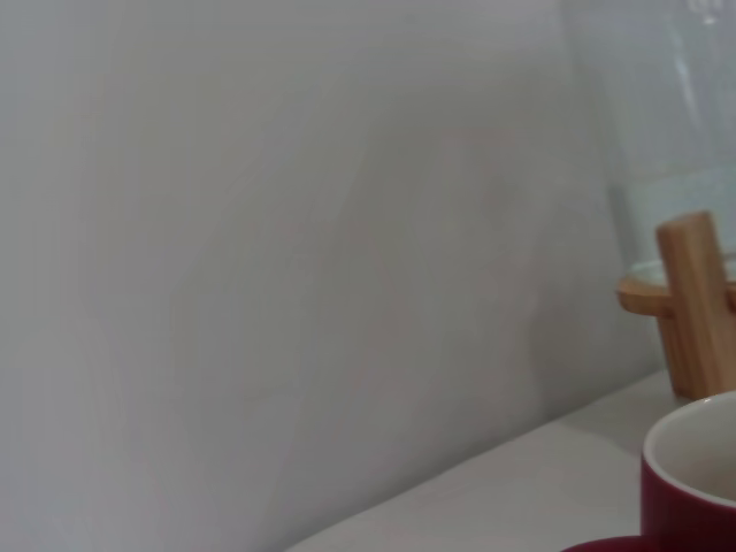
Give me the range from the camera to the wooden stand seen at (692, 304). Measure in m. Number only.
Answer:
0.329
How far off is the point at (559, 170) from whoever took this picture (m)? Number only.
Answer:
0.537
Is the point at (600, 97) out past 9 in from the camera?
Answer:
yes
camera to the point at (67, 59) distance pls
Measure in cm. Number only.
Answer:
36.8
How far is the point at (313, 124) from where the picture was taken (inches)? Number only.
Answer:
17.3
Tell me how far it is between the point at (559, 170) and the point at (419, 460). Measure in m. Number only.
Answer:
0.242
